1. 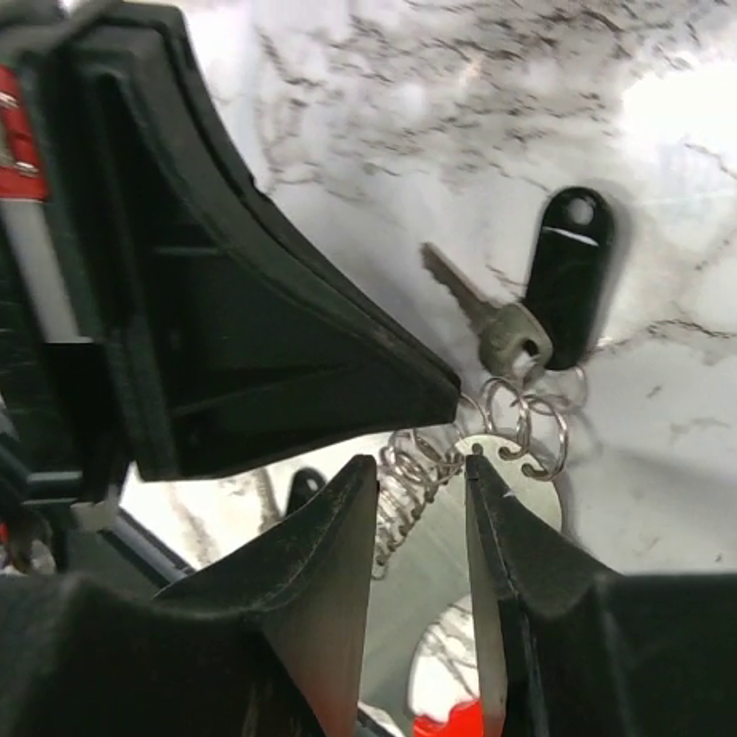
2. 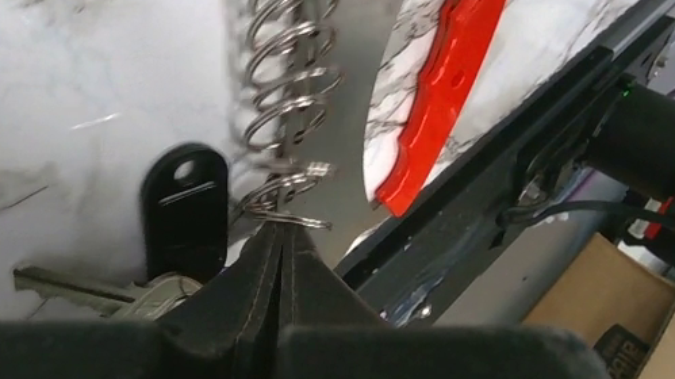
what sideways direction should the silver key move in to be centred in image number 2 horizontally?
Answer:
Right
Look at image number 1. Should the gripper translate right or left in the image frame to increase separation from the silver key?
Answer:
Left
